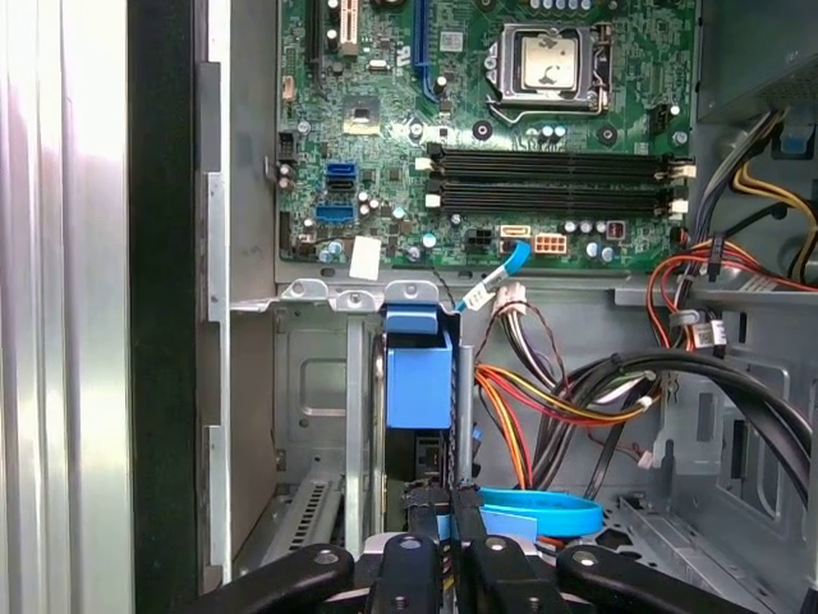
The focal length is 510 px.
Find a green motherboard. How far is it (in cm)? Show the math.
Pixel: (453, 131)
Endpoints: (277, 135), (688, 135)
Apparent size = 688 - 277 = 411 px
Physical size ≈ 24.5 cm
Distance = focal length · physical size / apparent size = 510 · 24.5 / 411 = 30.4 cm
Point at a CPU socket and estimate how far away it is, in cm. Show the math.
Pixel: (543, 69)
Endpoints: (486, 69), (610, 69)
Apparent size = 610 - 486 = 124 px
Physical size ≈ 7.4 cm
Distance = focal length · physical size / apparent size = 510 · 7.4 / 124 = 30.4 cm
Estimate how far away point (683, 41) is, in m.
0.30
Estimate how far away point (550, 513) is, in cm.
16.7
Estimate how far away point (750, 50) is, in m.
0.27
